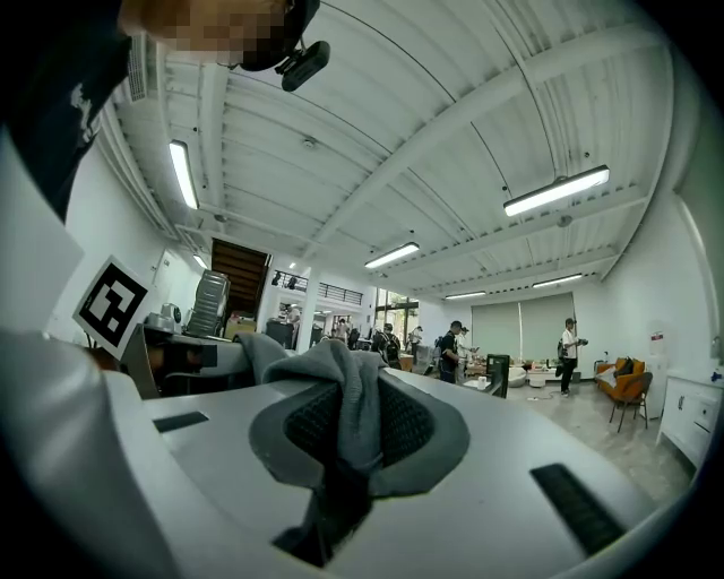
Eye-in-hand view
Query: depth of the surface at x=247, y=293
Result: 3.84 m.
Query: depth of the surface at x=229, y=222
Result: 2.70 m.
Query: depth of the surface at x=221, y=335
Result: 2.48 m.
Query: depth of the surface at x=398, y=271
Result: 3.82 m.
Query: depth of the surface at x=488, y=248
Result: 2.32 m.
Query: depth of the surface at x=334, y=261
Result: 4.00 m.
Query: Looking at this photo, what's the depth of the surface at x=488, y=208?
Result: 1.82 m.
